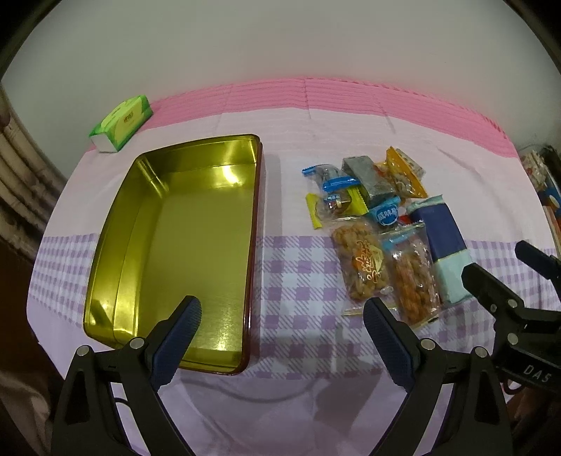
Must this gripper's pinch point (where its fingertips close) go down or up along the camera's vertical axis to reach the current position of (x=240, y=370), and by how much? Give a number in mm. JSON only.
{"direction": "down", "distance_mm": 53}

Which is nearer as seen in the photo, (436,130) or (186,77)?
(436,130)

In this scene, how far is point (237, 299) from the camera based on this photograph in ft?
0.624

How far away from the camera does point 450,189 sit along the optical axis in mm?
233

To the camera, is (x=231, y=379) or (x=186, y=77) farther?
(x=186, y=77)

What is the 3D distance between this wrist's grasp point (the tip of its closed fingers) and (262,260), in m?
0.079

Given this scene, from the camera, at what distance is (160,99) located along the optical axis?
1.336 ft

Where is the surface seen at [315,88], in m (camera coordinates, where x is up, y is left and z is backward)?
(0.297, -0.068, -0.354)

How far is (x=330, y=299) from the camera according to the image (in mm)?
186

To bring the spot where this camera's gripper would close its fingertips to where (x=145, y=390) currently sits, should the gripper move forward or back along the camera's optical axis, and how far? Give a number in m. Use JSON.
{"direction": "back", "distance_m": 0.086}

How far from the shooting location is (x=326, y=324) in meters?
0.175

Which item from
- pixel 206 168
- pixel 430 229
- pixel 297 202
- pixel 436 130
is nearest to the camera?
pixel 430 229

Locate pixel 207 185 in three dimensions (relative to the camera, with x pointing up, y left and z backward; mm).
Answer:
(65, 92, -252)

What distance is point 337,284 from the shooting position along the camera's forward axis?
192mm

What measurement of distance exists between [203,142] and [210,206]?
0.077 metres

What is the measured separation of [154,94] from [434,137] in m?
0.639

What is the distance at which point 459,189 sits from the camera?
0.233 meters

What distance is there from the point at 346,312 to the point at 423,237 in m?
0.106

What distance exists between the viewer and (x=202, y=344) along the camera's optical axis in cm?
17.2

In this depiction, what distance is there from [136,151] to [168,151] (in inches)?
6.29

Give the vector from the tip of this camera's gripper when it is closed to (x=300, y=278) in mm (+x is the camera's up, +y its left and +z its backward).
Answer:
(-3, -18, -65)

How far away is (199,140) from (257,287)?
0.183 metres

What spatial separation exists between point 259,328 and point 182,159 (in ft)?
0.733

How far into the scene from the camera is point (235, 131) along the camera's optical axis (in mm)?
302

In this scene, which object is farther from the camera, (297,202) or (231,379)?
(297,202)

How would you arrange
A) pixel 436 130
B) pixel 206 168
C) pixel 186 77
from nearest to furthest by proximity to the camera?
pixel 206 168 → pixel 436 130 → pixel 186 77

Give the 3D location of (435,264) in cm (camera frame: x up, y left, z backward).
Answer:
(-2.6, -14.9, -16.9)
